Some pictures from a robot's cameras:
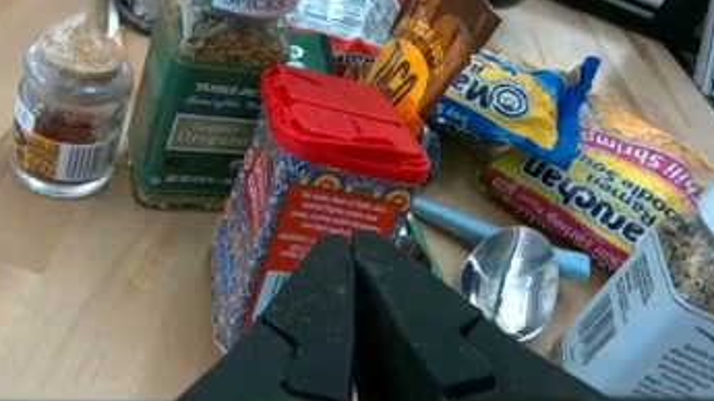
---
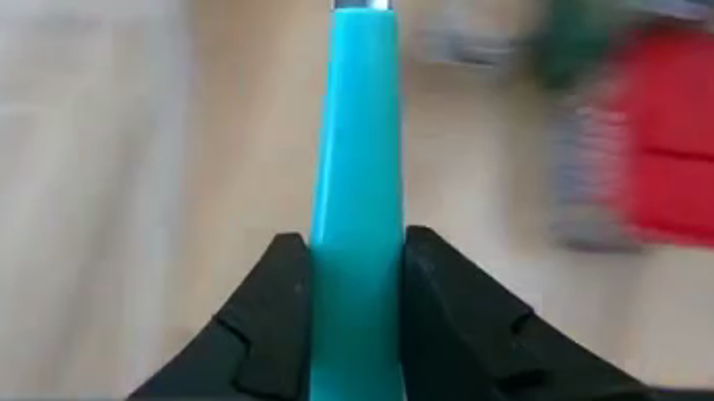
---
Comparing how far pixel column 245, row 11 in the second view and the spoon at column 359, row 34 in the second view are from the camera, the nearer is the spoon at column 359, row 34 in the second view.
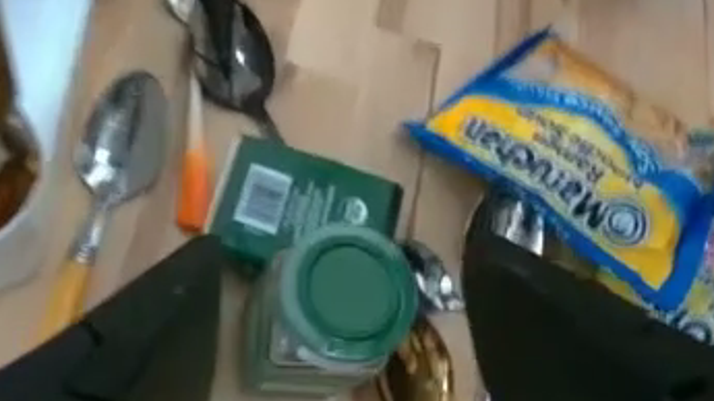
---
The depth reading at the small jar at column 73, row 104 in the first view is twenty-two centimetres.
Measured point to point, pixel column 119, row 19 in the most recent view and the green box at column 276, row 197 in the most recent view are fourteen centimetres apart.
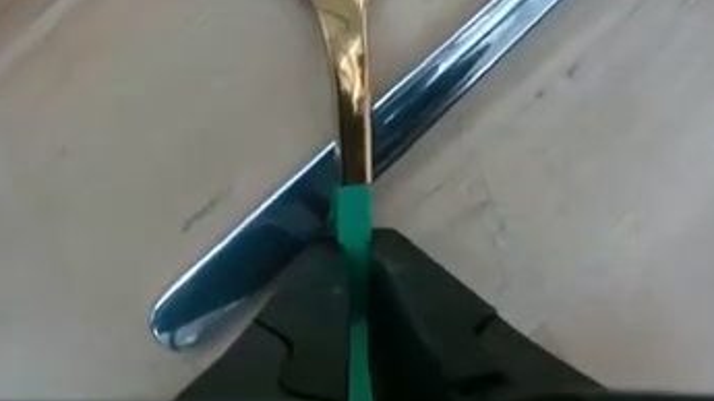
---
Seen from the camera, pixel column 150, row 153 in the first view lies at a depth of twenty-five centimetres.
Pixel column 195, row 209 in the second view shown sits twenty-eight centimetres from the camera.
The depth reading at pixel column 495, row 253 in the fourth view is ten centimetres.
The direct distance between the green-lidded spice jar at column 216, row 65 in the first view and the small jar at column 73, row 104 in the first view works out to five centimetres.
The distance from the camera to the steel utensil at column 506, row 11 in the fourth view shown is nine centimetres.
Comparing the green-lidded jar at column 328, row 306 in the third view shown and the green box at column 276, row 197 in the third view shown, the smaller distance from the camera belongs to the green-lidded jar.
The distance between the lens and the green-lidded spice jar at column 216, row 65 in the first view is twenty-two centimetres.
